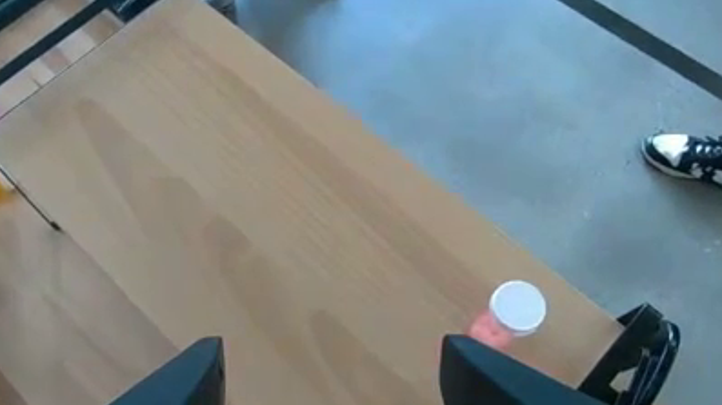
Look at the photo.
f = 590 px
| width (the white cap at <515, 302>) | 26 mm |
